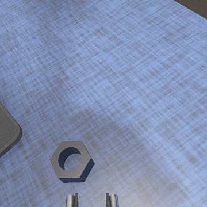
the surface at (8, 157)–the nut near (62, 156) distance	49 mm
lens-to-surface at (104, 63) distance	212 mm
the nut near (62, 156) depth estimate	163 mm
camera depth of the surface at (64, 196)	155 mm
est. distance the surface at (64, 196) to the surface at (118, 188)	38 mm
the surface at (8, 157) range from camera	178 mm
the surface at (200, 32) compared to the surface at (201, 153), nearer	the surface at (201, 153)
